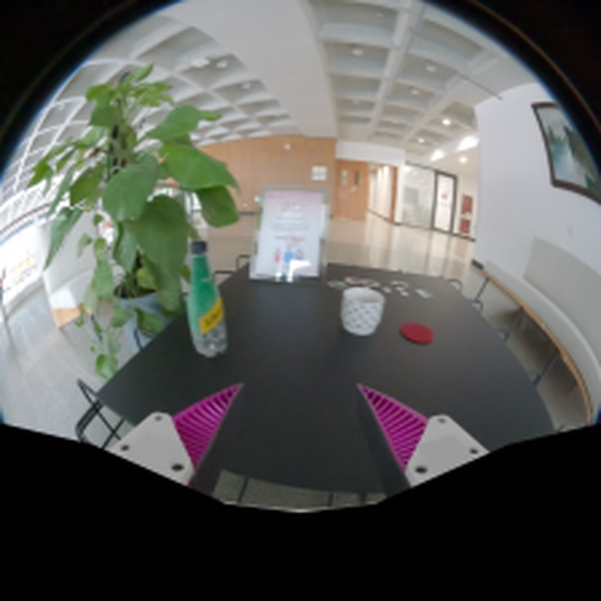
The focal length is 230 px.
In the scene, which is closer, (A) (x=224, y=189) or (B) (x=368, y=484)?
(B) (x=368, y=484)

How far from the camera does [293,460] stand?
9.20 inches

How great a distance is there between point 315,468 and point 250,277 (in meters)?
0.663

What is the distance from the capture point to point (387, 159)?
6.636 meters

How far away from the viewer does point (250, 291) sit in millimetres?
698

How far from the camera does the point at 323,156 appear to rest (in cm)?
667.6

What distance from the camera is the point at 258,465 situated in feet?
0.728

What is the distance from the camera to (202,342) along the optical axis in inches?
15.26

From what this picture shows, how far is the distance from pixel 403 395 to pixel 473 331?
1.248 ft

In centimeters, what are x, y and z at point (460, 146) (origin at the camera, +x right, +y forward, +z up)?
(399.2, 377.6, 385.0)

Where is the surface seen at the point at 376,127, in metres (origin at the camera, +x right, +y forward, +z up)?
(2.148, 5.007, 4.868)

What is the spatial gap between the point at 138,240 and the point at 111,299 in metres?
0.265

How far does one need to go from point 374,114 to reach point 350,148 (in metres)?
2.815

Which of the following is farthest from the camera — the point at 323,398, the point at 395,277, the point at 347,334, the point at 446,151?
the point at 446,151

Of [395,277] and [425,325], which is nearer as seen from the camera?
[425,325]

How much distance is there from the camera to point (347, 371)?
0.397 m

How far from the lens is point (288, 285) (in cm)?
75.8

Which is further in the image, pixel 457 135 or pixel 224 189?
pixel 457 135

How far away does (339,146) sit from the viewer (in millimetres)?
6653

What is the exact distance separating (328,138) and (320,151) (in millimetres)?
586

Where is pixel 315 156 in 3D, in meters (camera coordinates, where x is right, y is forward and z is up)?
(0.474, 6.696, 4.703)

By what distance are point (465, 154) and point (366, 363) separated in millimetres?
7356

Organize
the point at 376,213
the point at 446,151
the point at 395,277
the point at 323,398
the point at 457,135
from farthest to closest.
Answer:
the point at 376,213 > the point at 446,151 > the point at 457,135 > the point at 395,277 > the point at 323,398
